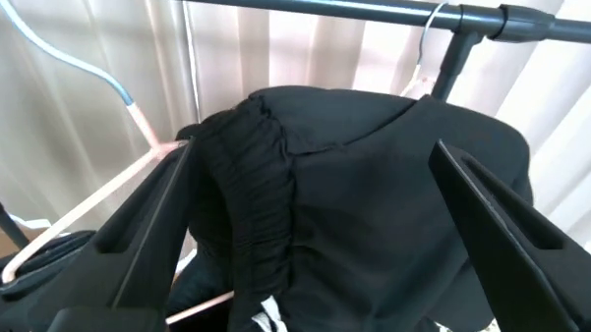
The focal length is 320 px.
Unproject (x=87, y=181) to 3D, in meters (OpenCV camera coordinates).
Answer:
(-0.654, 0.048, 0.983)

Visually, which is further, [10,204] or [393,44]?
[10,204]

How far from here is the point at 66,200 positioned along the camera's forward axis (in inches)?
41.41

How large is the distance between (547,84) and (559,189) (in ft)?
1.451

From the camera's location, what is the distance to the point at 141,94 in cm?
76.6

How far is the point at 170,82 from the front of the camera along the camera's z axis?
758 mm

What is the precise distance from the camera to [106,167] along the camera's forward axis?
953mm

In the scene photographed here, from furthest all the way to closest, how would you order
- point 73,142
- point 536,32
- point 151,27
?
point 73,142 → point 151,27 → point 536,32

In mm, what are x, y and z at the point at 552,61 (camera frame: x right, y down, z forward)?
(569, -233, 701)

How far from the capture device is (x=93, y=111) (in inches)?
31.86

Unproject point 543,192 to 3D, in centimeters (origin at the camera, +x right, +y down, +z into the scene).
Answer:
(80.1, 8.4, 102.0)

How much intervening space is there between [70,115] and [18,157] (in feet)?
0.893

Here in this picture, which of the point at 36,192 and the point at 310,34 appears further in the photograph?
the point at 36,192

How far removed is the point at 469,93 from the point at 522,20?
1.677 ft

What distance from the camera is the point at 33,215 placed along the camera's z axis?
1105mm

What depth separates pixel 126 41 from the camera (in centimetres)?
66.7

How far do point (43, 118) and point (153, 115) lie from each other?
28.1cm

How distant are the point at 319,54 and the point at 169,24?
319mm

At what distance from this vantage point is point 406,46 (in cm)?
69.1

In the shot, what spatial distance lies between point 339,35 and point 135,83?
48.4cm

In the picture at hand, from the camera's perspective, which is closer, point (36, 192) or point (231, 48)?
point (231, 48)

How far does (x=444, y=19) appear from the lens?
1.010 ft

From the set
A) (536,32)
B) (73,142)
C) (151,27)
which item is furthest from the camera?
(73,142)
